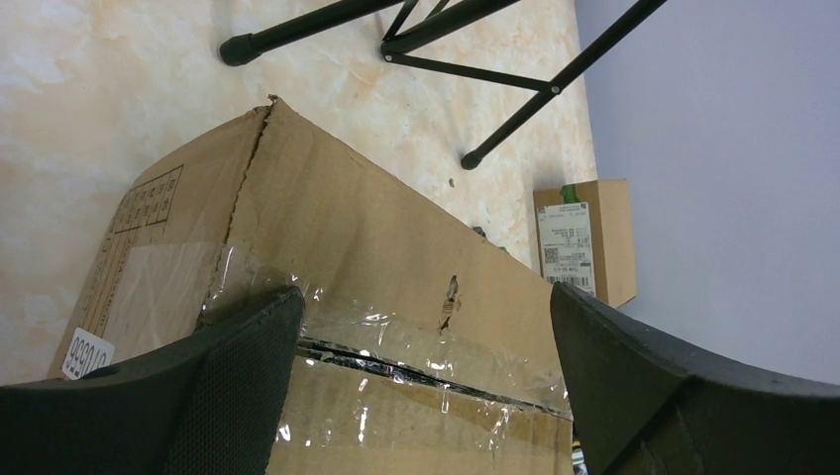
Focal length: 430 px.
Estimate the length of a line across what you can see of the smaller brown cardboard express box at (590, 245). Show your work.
Real span ≈ 14.1 cm
Edge pixels: (540, 250), (633, 241)
Span in the image = √((633 - 540)² + (250 - 241)²) = 93 px
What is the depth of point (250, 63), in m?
0.318
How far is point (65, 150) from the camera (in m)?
0.237
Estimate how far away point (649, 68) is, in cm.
75.2
